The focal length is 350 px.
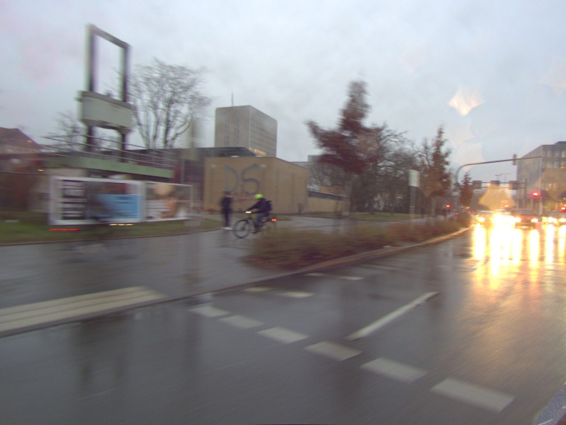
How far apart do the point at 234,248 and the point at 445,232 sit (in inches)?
555

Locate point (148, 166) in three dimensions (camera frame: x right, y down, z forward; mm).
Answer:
(-6463, -2117, 17136)

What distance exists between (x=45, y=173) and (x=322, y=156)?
9974 millimetres

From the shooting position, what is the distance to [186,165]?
60619 mm

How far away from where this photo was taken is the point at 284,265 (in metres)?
8.60

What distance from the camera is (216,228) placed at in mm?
15824

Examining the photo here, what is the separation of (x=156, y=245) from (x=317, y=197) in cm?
4086

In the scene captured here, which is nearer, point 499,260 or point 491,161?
point 499,260

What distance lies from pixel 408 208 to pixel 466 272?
69.9 m

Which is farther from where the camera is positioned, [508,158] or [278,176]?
[278,176]

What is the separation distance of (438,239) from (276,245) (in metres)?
12.1

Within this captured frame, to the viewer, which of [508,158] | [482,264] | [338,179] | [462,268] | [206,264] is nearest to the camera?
[206,264]

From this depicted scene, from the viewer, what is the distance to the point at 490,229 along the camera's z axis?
1348 inches

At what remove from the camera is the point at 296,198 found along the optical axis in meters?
42.8

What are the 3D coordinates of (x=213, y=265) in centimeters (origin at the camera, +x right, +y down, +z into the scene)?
(-165, 120, 840)

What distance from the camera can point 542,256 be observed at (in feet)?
38.1

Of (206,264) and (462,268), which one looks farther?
(462,268)

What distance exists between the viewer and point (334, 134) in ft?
34.3

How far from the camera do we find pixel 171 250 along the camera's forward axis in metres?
10.0

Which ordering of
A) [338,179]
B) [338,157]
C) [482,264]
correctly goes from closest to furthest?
1. [482,264]
2. [338,157]
3. [338,179]

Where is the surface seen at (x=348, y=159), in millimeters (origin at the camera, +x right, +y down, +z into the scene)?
(2122, -1638, 11177)

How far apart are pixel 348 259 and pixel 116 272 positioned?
5982 millimetres

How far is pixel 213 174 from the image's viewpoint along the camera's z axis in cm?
3894
